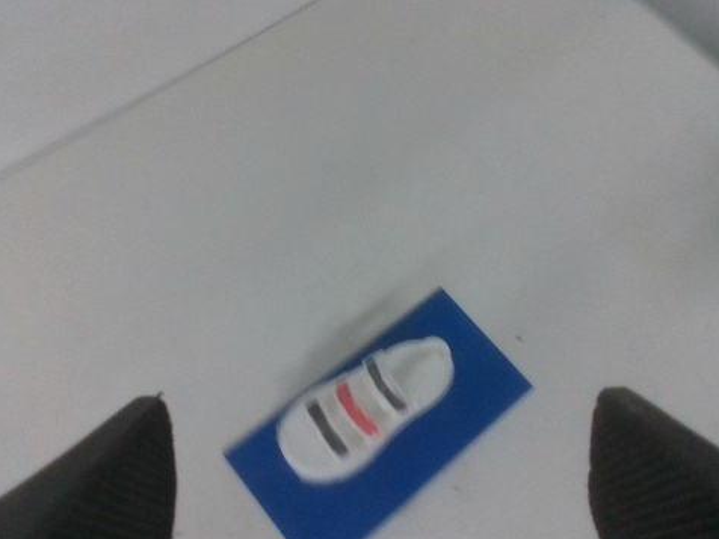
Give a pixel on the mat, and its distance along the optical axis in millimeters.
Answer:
(479, 399), 481 millimeters

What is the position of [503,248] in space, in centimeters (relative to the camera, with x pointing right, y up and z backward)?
(11.6, 1.7, -54.9)

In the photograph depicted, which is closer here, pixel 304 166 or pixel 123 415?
pixel 123 415

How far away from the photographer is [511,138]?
601 millimetres

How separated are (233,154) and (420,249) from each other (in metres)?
0.169

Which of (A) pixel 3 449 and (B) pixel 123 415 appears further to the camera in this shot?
(A) pixel 3 449

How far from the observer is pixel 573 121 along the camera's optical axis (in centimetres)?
61.8

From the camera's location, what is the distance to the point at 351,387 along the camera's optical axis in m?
0.421

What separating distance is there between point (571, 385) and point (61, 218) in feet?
1.294

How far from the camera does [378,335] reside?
0.496 meters

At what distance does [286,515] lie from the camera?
0.432 meters

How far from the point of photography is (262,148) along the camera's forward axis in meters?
0.559

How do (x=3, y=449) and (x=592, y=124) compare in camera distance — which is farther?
(x=592, y=124)

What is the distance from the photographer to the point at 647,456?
96 mm

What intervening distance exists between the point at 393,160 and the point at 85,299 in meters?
0.264

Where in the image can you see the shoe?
(366,406)

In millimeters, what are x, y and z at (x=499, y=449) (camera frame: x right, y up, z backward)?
(96, -124, -469)

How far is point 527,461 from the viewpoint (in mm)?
467

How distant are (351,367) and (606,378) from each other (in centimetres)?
19.0
